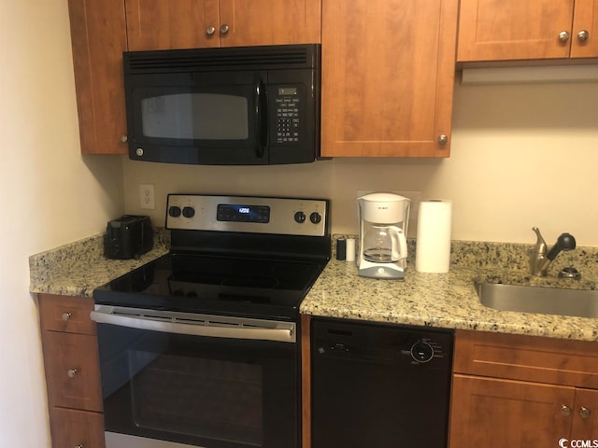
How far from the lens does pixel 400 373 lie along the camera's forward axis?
150 cm

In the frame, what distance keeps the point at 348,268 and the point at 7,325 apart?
1226 millimetres

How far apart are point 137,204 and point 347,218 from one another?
98 centimetres

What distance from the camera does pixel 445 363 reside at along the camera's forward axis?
4.83 feet

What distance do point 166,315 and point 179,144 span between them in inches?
24.6

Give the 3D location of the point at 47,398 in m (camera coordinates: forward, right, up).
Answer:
(1.86, -0.95, -0.66)

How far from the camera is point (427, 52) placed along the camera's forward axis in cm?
161

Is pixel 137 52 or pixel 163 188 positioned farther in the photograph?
pixel 163 188

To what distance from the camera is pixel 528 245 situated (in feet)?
6.31

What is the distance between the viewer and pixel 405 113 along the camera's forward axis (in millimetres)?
1664

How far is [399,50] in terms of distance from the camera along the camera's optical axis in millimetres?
1632

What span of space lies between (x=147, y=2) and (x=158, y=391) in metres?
1.39

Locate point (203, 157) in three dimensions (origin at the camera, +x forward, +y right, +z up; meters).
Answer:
(1.79, -0.35, 0.24)

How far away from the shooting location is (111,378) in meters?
1.74

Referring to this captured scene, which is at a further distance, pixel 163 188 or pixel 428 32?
pixel 163 188

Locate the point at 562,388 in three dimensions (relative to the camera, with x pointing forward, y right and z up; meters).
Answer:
(1.41, 0.76, -0.47)

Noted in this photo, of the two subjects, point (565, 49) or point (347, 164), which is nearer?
point (565, 49)

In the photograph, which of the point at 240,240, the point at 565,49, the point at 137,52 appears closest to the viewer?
the point at 565,49

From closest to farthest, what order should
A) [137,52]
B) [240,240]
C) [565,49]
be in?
[565,49]
[137,52]
[240,240]

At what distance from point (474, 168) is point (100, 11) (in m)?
1.54

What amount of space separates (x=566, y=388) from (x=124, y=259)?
1673mm

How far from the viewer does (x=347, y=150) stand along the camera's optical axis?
1737 millimetres

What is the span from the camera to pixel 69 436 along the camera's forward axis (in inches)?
73.5
